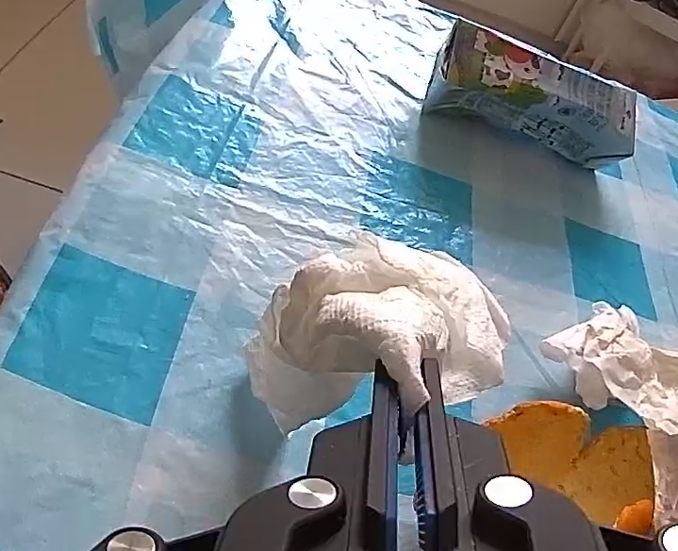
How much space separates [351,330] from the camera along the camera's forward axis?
0.123 m

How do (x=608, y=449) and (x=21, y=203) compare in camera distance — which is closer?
(x=608, y=449)

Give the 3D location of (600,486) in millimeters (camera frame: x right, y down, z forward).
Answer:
(98, 83, 198)

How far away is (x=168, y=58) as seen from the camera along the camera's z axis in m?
0.282

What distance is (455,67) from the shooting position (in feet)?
0.928

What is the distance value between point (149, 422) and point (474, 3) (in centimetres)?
131.8

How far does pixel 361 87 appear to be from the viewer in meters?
0.318

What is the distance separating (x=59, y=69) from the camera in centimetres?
87.4

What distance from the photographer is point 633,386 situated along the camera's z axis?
0.207 meters

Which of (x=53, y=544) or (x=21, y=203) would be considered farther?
(x=21, y=203)

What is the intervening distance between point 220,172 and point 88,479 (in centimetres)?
14.4

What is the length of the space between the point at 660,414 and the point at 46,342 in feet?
0.745

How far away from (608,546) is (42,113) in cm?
94.0

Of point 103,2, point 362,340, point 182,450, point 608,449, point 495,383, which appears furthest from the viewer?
point 103,2

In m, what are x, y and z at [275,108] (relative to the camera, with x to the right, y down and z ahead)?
(-0.033, -0.084, 0.286)

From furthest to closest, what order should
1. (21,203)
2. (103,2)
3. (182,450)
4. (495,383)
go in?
1. (21,203)
2. (103,2)
3. (182,450)
4. (495,383)

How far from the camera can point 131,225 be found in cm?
22.0

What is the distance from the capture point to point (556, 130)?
1.017ft

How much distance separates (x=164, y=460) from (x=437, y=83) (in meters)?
0.230

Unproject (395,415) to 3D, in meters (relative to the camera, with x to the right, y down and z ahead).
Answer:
(0.010, 0.025, 0.101)

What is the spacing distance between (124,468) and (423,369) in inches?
4.23

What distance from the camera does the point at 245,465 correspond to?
0.590ft

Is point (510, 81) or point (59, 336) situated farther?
point (510, 81)
